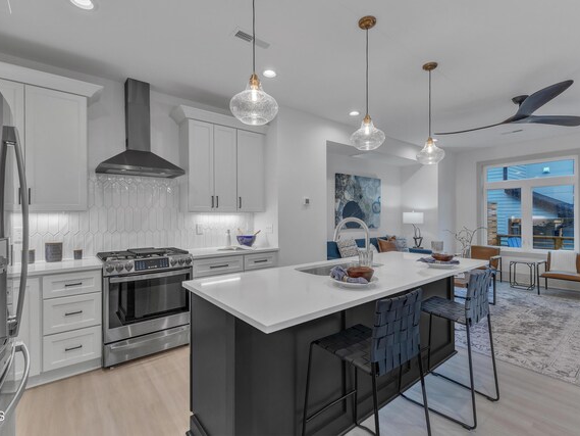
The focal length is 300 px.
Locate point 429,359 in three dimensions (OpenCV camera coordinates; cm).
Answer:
(120, 122, 255)

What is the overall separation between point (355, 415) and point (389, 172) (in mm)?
5821

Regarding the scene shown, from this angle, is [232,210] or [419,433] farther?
[232,210]

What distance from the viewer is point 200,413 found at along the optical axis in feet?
5.98

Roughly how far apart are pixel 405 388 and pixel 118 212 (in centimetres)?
326

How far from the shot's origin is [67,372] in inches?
103

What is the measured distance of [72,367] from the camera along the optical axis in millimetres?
2637

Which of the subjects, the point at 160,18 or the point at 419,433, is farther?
the point at 160,18

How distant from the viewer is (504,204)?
20.8ft

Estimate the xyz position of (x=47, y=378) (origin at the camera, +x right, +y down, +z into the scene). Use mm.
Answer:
(-2002, 1323, 2533)

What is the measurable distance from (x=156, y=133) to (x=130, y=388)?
2.65m

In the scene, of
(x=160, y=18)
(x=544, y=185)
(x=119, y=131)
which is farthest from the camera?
(x=544, y=185)

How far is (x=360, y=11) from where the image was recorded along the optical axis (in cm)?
218

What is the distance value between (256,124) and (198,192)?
1742mm

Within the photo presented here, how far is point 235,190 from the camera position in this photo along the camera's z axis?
3889 mm

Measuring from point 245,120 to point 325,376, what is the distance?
1695 millimetres

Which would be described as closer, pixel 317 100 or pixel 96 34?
pixel 96 34

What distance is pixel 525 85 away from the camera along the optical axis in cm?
336

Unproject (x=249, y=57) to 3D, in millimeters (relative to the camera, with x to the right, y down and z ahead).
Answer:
(-379, -1502, 2823)

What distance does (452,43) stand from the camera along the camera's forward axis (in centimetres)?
256

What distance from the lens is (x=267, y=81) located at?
3316 millimetres

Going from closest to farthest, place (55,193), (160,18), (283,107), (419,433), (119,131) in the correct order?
(419,433) → (160,18) → (55,193) → (119,131) → (283,107)

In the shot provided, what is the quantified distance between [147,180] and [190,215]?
0.64 meters
